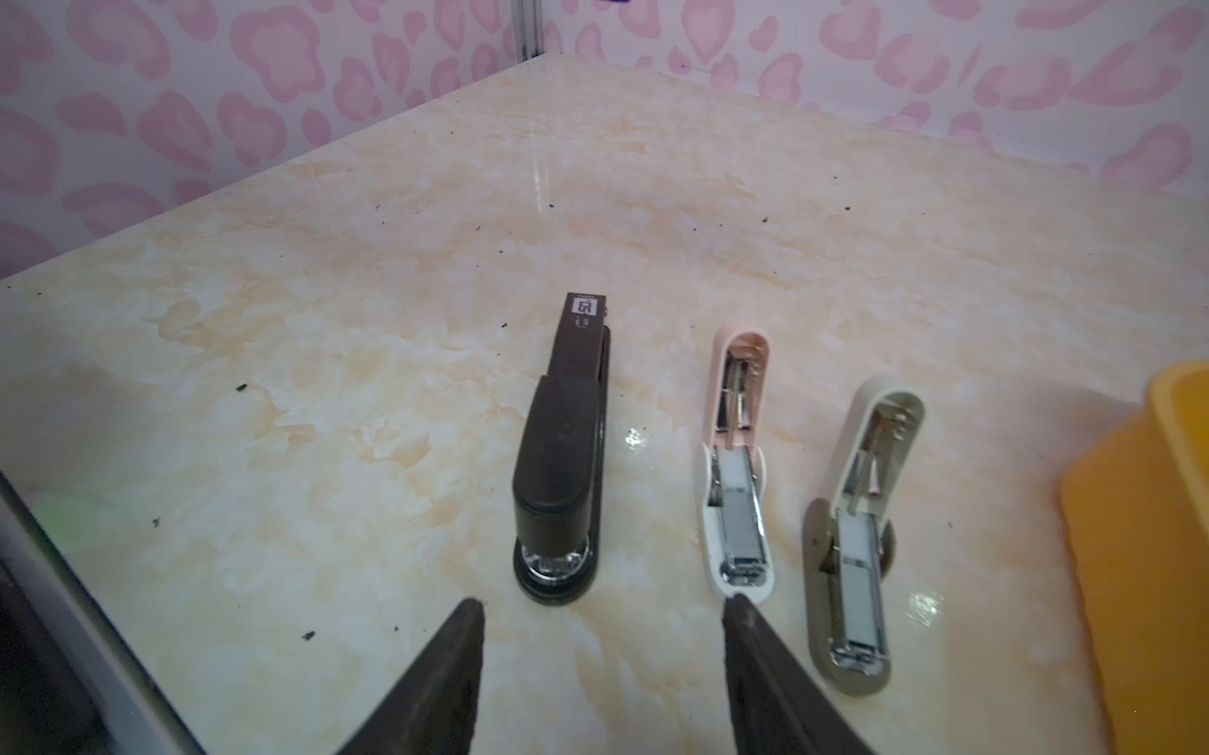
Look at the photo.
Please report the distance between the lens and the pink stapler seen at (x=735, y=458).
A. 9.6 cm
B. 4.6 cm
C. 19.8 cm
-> C.
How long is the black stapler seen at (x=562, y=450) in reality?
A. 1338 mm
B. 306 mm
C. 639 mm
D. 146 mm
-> D.
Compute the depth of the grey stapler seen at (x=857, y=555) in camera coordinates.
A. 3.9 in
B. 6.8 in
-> B.
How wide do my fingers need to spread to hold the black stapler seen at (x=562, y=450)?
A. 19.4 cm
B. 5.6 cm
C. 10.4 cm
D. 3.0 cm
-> D.
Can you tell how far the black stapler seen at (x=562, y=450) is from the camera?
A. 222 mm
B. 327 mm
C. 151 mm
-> C.
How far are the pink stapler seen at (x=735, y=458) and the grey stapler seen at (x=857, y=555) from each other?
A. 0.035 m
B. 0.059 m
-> B.
